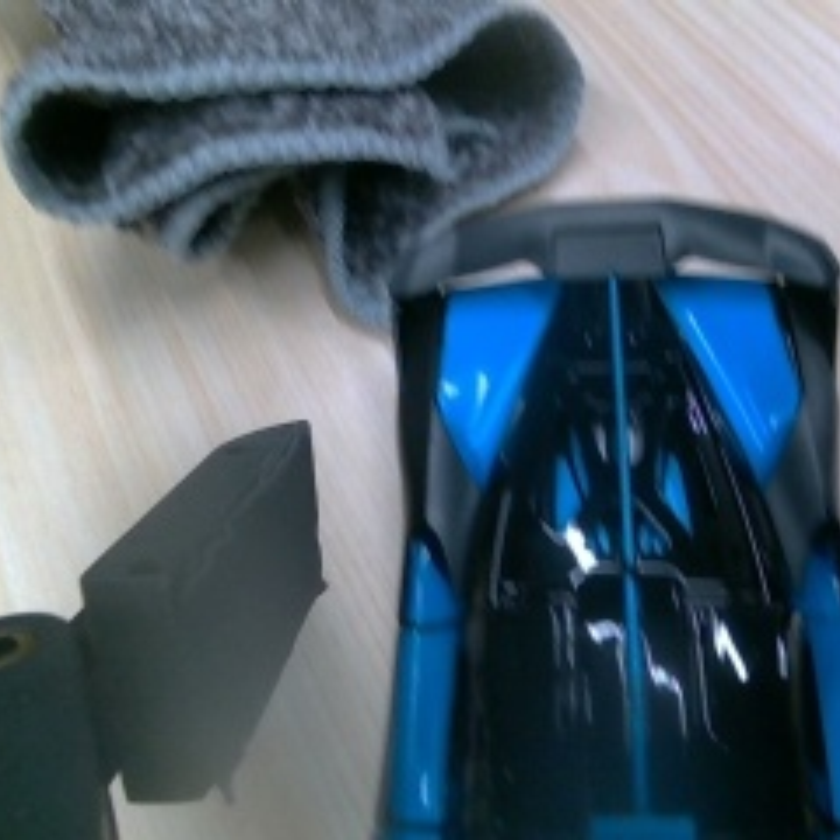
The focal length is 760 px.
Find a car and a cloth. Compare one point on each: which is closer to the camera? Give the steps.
Car: at (617, 526), depth ≈ 9.8 cm
Cloth: at (271, 106), depth ≈ 13.0 cm
Compare the depths: 9.8 < 13.0
Closer: car
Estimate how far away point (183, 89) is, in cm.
12.4
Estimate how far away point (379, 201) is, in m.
0.159
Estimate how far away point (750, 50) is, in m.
0.181
